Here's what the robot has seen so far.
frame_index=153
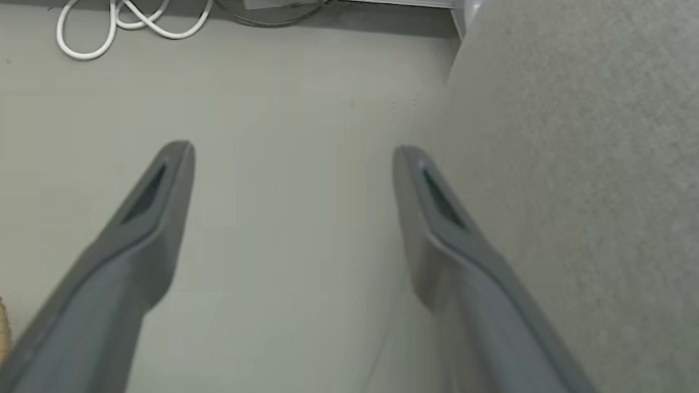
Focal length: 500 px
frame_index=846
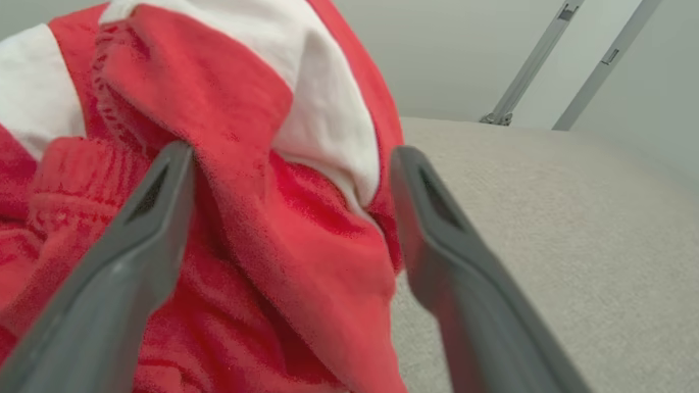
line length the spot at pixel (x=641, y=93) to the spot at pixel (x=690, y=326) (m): 0.798
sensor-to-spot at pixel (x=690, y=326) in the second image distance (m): 0.380
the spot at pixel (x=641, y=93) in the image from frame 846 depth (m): 1.035
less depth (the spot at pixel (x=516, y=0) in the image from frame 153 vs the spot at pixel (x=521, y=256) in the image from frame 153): spot at pixel (x=521, y=256) in the image from frame 153
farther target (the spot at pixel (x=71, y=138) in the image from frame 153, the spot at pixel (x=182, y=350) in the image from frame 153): spot at pixel (x=71, y=138) in the image from frame 153
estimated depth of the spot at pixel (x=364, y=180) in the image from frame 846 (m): 0.135
